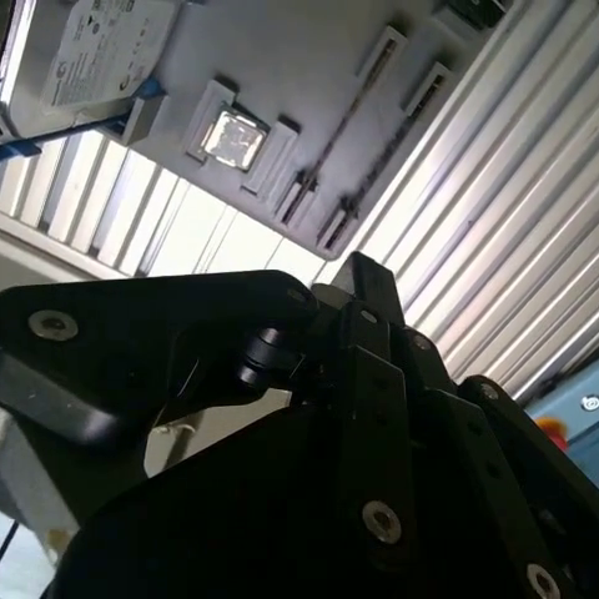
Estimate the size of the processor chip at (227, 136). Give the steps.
True size ~ 3.4 cm
Edges: (210, 128), (258, 152)
Apparent size = sqrt((258 - 210)**2 + (152 - 128)**2) = 54 px
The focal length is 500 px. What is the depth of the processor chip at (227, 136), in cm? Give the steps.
Depth = focal length * true size / apparent size = 500 * 3.4 / 54 = 31.5 cm
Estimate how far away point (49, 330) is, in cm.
7.2
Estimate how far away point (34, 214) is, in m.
0.374
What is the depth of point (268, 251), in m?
0.387
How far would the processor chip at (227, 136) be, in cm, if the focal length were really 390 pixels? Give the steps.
Depth = focal length * true size / apparent size = 390 * 3.4 / 54 = 24.6 cm
